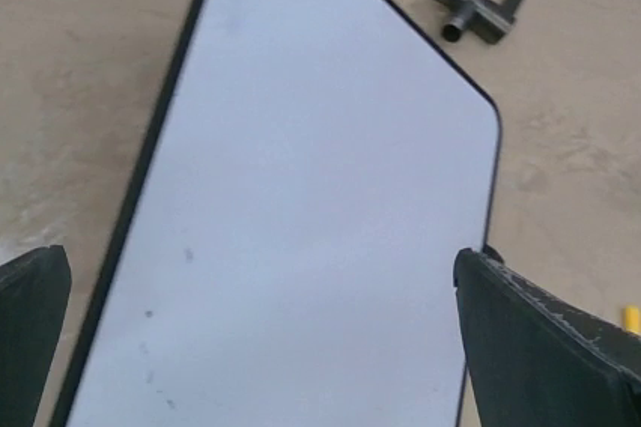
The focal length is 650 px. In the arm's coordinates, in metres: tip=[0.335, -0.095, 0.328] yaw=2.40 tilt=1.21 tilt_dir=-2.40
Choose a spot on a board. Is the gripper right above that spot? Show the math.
Board: at (306, 244)
Where the gripper would land: (190, 328)
Error right in the picture ≈ 0.062 m
Error up in the picture ≈ 0.048 m
Picture right, in the arm's axes = (cos(yaw), sin(yaw)) = (cos(2.40), sin(2.40)) = (-0.737, 0.675)
Picture up, in the arm's axes = (-sin(yaw), cos(yaw)) = (-0.675, -0.737)
Move = error right × picture right + error up × picture up = 0.062 × (-0.737, 0.675) + 0.048 × (-0.675, -0.737) = (-0.078, 0.006) m
Target = tip + move = (0.335, -0.095) + (-0.078, 0.006) = (0.257, -0.089) m
Distance to move = √((-0.078)² + 0.006²) = 0.078 m
Lined up (within 0.02 m)? 0.078 ≥ 0.02, so no
